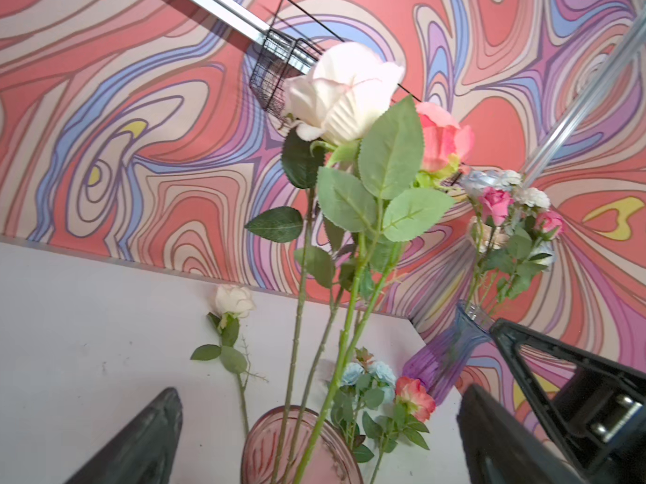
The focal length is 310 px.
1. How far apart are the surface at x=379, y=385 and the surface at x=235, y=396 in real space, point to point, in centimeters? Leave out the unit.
29
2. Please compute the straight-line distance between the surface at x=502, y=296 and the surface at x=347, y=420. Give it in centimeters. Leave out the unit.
42
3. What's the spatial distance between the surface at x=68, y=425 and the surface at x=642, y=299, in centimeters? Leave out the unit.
98
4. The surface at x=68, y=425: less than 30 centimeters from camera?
no
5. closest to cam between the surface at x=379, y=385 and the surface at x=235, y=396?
surface at x=235, y=396
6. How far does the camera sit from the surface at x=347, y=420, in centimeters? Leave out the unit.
55
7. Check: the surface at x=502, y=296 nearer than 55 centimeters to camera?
no
